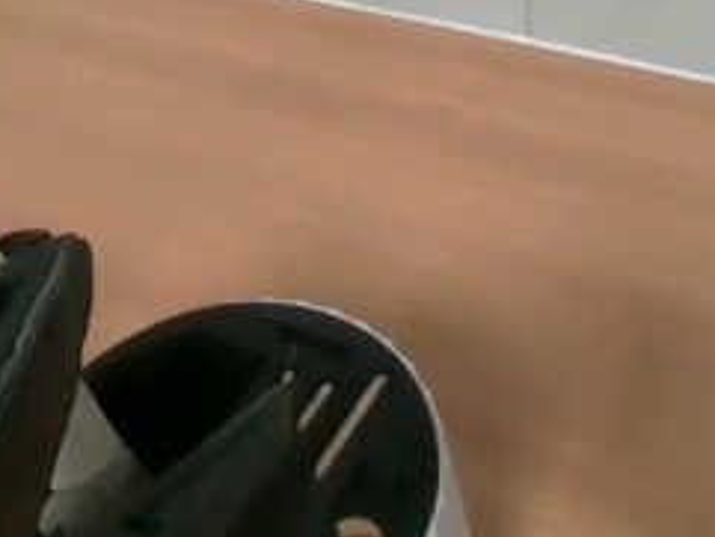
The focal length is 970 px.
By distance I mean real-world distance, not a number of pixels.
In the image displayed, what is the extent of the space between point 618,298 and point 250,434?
338mm

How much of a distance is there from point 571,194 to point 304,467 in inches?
15.31

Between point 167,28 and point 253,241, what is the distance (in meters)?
0.314

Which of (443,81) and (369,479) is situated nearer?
(369,479)

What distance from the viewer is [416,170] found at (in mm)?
689

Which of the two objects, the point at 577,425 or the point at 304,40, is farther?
the point at 304,40

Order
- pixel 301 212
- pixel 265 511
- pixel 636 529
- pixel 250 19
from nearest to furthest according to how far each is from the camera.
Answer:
pixel 265 511 < pixel 636 529 < pixel 301 212 < pixel 250 19

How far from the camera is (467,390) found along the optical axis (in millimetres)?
547

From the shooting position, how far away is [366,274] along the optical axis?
0.627m

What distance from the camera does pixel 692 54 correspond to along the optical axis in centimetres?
69.3

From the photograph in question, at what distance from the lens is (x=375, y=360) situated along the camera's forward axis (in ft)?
1.093

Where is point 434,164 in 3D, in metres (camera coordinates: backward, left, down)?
(-0.691, -0.055, -0.074)

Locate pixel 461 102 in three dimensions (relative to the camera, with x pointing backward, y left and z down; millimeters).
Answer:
(-736, -79, -126)

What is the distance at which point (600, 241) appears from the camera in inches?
23.94

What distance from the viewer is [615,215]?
24.50 inches

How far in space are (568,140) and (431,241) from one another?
0.132 metres

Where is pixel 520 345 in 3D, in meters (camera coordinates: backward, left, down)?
(-0.562, -0.095, 0.045)

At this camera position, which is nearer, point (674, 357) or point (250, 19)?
point (674, 357)

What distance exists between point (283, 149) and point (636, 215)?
266 mm

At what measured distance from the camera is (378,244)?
2.109 feet

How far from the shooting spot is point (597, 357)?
21.57 inches

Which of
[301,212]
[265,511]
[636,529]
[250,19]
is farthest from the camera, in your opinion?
[250,19]

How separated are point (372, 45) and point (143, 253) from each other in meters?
0.268
